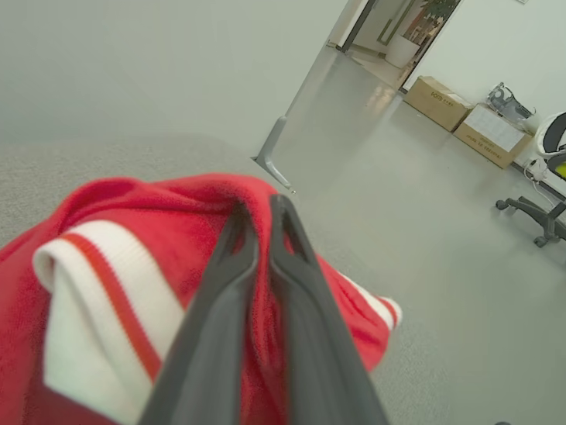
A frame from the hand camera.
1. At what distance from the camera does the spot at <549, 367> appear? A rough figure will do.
approx. 126 centimetres
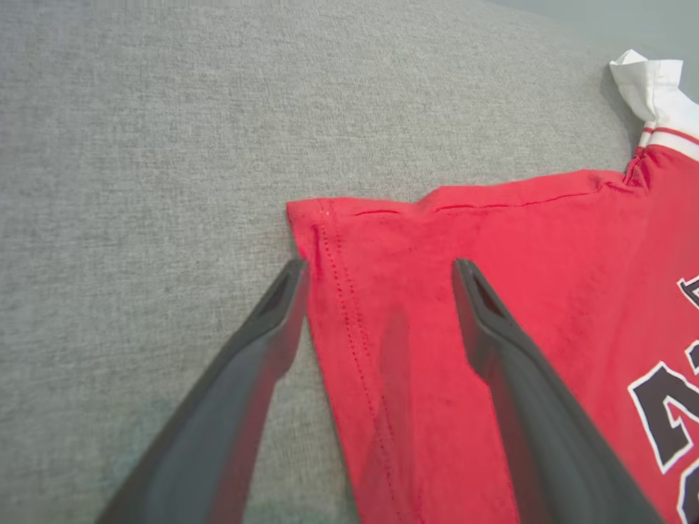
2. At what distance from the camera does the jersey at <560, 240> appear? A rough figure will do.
approx. 17 centimetres
